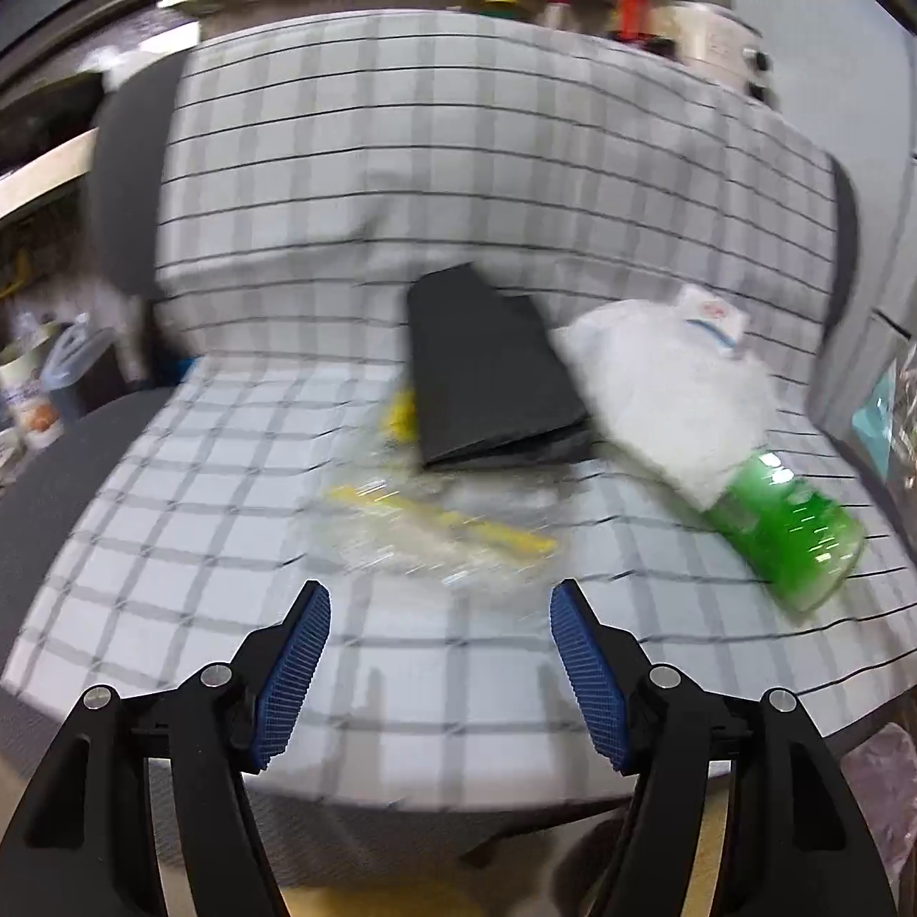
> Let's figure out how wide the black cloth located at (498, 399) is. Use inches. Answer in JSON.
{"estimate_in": 3.6}
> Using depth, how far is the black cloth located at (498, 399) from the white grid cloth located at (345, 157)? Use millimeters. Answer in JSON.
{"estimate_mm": 226}
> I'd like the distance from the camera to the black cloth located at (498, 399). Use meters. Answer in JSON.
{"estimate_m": 0.239}
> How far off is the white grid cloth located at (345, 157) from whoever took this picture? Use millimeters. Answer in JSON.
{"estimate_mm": 259}
